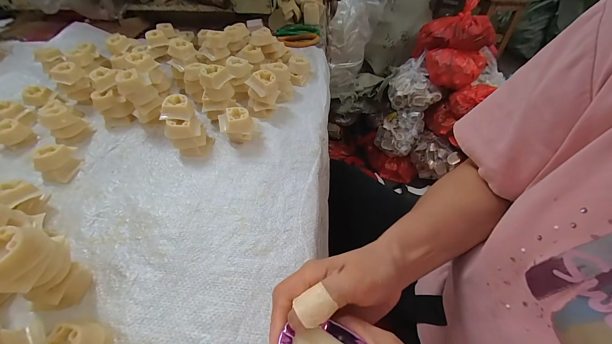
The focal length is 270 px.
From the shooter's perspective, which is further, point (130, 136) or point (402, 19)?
point (402, 19)

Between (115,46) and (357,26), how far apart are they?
0.901 m

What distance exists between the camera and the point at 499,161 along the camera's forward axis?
257 mm

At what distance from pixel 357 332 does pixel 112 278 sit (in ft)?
0.795

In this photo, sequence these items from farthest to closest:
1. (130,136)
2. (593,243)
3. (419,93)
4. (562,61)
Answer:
(419,93), (130,136), (562,61), (593,243)

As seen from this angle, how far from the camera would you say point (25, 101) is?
0.438 metres

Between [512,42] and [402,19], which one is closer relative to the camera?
[402,19]

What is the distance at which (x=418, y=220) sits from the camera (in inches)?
10.30

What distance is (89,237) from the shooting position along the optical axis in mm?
296

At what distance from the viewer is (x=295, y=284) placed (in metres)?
0.193

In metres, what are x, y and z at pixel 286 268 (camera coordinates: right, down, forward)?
(-0.019, 0.098, 0.270)

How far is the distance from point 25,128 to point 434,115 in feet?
4.037

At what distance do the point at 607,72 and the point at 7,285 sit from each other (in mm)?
443

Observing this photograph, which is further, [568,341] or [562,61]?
[562,61]

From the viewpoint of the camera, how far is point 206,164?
36.5 centimetres

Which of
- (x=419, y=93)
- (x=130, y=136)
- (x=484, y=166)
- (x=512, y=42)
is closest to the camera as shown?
(x=484, y=166)

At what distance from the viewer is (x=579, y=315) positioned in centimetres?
17.3

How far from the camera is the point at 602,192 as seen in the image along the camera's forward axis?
6.65 inches

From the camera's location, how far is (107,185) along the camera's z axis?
0.343 m

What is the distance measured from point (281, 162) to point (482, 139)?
0.234m

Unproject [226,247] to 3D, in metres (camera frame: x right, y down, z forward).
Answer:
(-0.086, 0.082, 0.287)

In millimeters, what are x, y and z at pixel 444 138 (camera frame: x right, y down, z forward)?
(583, -140, 1120)

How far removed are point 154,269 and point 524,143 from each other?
0.369 meters
